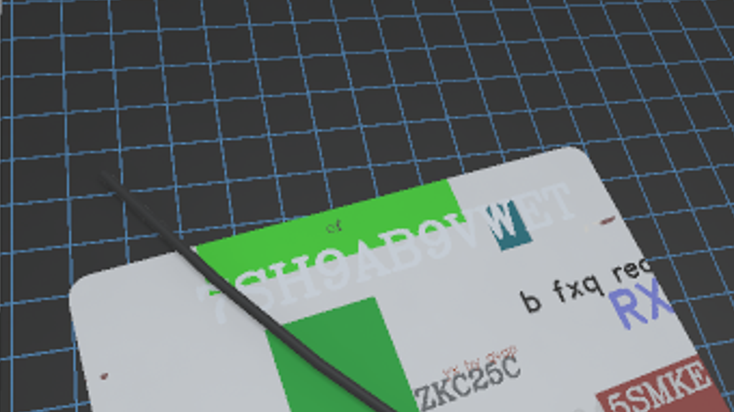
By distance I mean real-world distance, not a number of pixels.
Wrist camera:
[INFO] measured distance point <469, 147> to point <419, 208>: 2 inches
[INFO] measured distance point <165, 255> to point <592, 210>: 10 inches
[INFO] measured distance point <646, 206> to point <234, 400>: 11 inches
